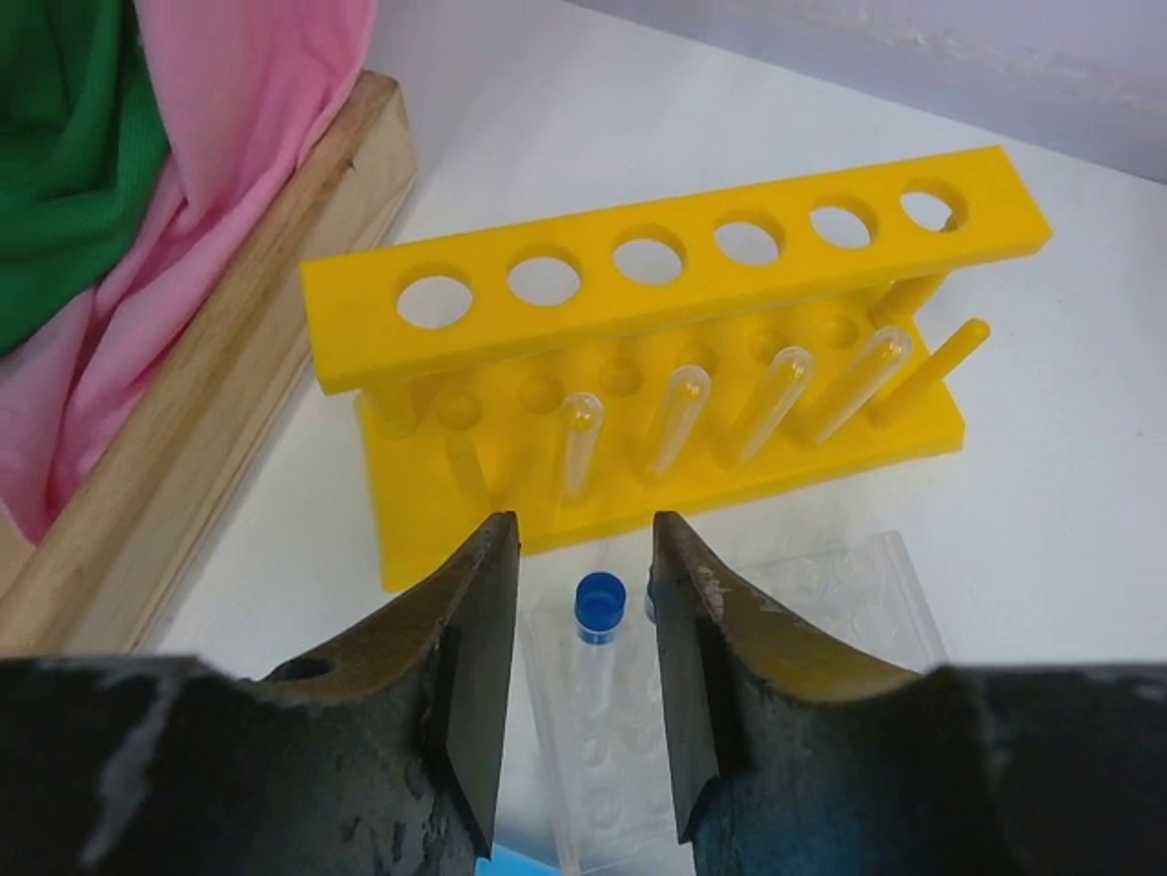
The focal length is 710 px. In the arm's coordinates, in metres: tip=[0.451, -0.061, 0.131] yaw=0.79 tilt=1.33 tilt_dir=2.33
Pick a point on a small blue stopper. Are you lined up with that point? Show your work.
Small blue stopper: pixel (602, 594)
Going straight down, the gripper lands at: (556, 630)
Gap right in the picture ≈ 0.007 m
Gap up in the picture ≈ -0.006 m (as if seen from straight overhead; perspective puts the point's pixel above the landing spot)
Picture right, in the arm's axes = (cos(yaw), sin(yaw)) = (cos(0.79), sin(0.79)) = (0.704, 0.710)
Picture up, in the arm's axes = (-sin(yaw), cos(yaw)) = (-0.710, 0.704)
Move = gap right * picture right + gap up * picture up = 0.007 * (0.704, 0.710) + (-0.006) * (-0.710, 0.704) = (0.009, 0.001) m
Target = tip + move = (0.451, -0.061) + (0.009, 0.001) = (0.460, -0.060) m
Length of the move = sqrt(0.009^2 + 0.001^2) = 0.009 m
Lined up (within 0.02 m)? 0.009 < 0.02, so yes
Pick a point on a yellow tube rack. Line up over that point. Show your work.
Yellow tube rack: pixel (735, 382)
Going straight down, the gripper lands at: (556, 630)
Gap right in the picture ≈ 0.070 m
Gap up in the picture ≈ 0.094 m
Picture right, in the arm's axes = (cos(yaw), sin(yaw)) = (cos(0.79), sin(0.79)) = (0.704, 0.710)
Picture up, in the arm's axes = (-sin(yaw), cos(yaw)) = (-0.710, 0.704)
Move = gap right * picture right + gap up * picture up = 0.070 * (0.704, 0.710) + 0.094 * (-0.710, 0.704) = (-0.017, 0.116) m
Target = tip + move = (0.451, -0.061) + (-0.017, 0.116) = (0.434, 0.055) m
Length of the move = sqrt((-0.017)^2 + 0.116^2) = 0.117 m
Already lined up (within 0.02 m)? 0.117 >= 0.02, so no
